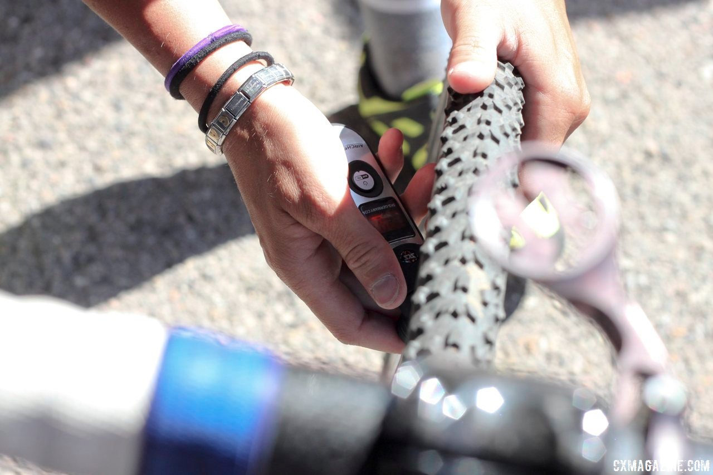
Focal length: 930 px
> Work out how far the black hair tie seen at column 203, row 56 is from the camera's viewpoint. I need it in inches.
It's roughly 19.2 in from the lens.
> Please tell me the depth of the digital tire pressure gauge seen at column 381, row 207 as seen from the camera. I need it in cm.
Approximately 49.7 cm.
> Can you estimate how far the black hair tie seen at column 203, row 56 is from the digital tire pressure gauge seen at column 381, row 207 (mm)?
124 mm or so.
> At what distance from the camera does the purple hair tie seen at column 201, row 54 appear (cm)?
I'd say 48.8 cm.
